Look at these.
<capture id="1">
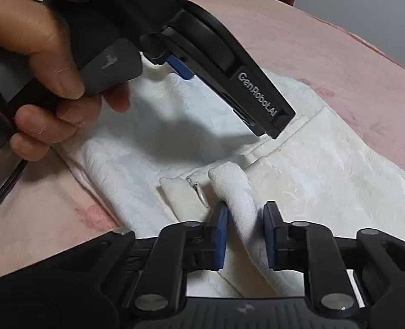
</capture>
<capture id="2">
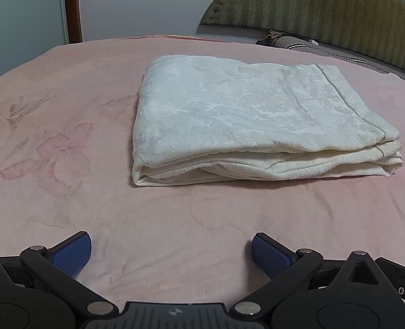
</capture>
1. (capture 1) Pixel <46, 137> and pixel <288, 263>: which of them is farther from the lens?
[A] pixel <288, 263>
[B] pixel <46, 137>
B
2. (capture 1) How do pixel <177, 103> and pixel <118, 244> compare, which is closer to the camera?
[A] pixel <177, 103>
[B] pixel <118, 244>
B
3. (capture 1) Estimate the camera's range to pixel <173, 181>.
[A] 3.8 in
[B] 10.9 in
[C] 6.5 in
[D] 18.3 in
C
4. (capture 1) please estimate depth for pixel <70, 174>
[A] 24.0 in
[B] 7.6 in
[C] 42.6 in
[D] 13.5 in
B
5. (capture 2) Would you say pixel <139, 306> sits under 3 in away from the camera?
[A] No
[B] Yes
B
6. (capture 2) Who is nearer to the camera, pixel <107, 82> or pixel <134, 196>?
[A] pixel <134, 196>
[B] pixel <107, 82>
A
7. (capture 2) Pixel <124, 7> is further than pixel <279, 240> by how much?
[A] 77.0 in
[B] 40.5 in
B
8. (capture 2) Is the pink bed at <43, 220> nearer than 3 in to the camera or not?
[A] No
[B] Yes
A
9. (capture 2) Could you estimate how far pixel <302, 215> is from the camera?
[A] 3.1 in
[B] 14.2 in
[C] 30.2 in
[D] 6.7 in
D
